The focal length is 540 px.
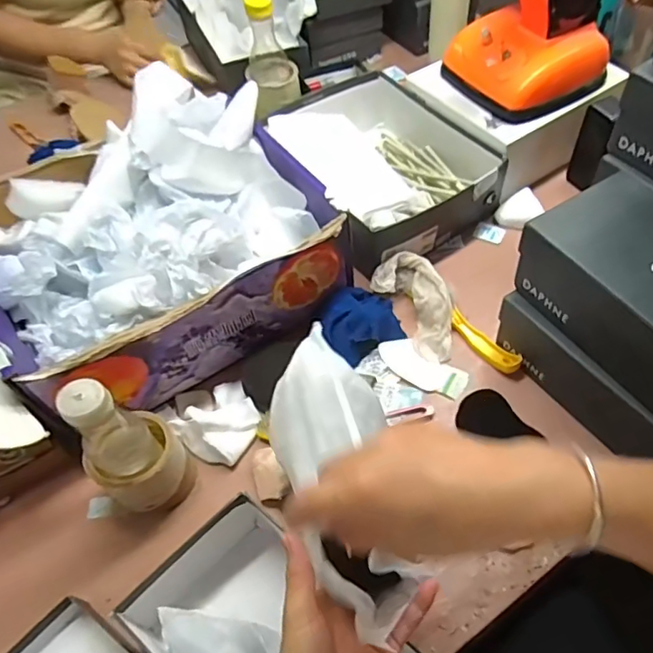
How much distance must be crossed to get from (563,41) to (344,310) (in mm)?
499

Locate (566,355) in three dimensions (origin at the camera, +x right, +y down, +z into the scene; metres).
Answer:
(0.281, 0.036, 0.602)

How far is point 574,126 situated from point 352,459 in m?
0.788

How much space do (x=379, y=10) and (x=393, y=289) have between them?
2.199ft

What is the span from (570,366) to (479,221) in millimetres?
339

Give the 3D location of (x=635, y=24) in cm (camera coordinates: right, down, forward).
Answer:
(49.9, -47.2, 89.4)

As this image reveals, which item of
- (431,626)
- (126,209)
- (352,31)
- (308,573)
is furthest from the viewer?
(352,31)

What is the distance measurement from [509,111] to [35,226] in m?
0.654

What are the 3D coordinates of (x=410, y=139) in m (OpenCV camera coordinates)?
(0.151, -0.303, 0.969)

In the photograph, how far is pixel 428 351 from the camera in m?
0.723

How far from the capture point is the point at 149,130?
2.429 ft

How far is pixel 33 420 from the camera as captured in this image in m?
0.588

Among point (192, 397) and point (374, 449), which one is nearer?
point (374, 449)

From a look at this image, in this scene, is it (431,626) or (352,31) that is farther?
(352,31)

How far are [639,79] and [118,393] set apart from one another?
2.199ft

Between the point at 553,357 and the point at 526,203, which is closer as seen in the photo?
the point at 553,357

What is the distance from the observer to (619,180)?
0.617 m

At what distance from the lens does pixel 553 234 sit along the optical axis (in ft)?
1.868

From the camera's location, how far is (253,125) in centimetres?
78.1

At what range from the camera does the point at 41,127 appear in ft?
3.679

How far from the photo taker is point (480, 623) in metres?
0.498

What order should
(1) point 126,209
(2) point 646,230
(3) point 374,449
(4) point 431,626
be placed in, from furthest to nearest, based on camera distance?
(1) point 126,209 > (2) point 646,230 > (4) point 431,626 > (3) point 374,449

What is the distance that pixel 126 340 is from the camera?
60.1 cm
